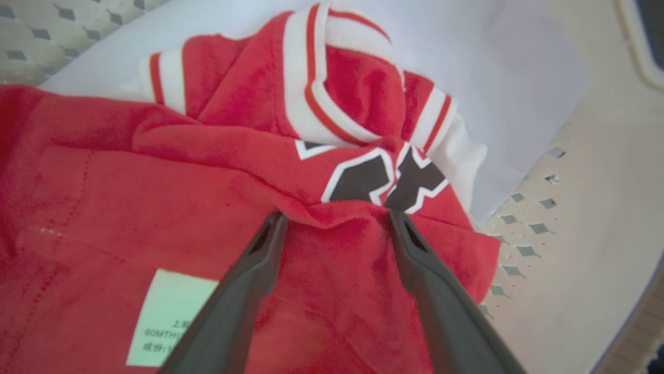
Along the camera's viewing axis, the spot at [68, 90] is 109 millimeters out.
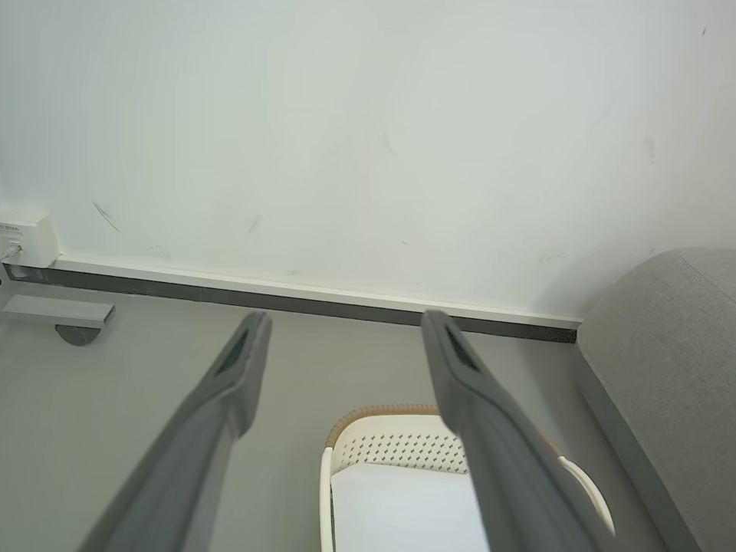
Along the camera's viewing axis, the spot at [654, 103] is 599 millimeters out.
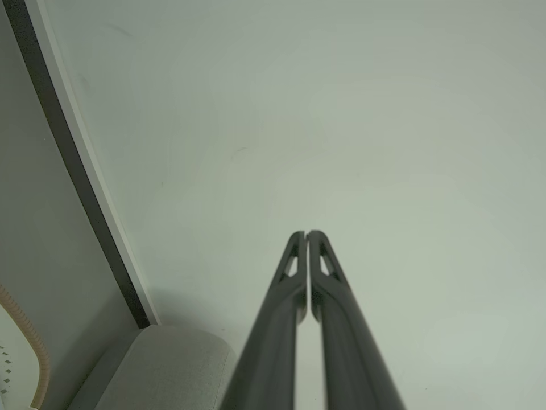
Along the camera's viewing axis, the spot at [110, 317] is 744 millimeters out.
